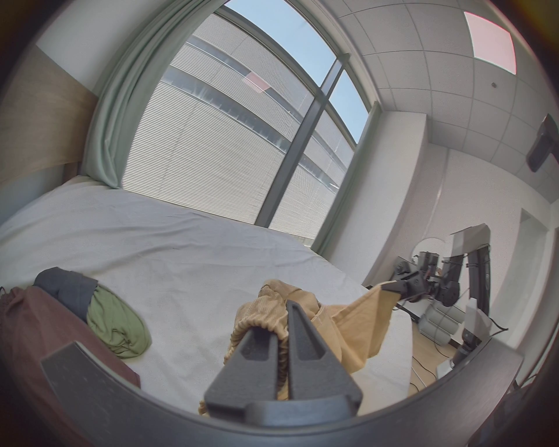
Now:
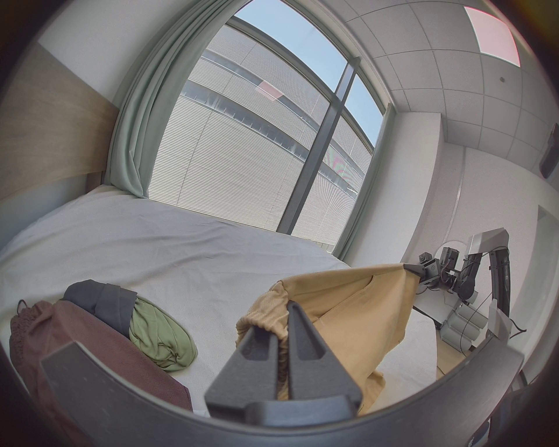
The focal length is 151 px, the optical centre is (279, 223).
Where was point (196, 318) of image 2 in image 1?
[155, 307]
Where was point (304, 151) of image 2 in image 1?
[284, 143]
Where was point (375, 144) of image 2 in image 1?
[358, 141]
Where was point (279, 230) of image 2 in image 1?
[256, 223]
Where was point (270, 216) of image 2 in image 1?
[250, 209]
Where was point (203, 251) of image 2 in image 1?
[170, 242]
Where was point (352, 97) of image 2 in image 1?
[339, 94]
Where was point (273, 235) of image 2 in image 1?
[248, 228]
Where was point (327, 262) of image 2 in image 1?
[303, 255]
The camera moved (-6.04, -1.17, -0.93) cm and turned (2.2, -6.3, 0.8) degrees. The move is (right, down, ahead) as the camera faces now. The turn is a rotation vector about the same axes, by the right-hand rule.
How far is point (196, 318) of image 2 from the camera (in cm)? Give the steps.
Match in image 1: (155, 307)
Lens distortion: too large to triangulate
Estimated depth: about 28.0 cm
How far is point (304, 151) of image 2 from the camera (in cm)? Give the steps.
Match in image 1: (284, 143)
Lens distortion: too large to triangulate
Estimated depth: about 149.0 cm
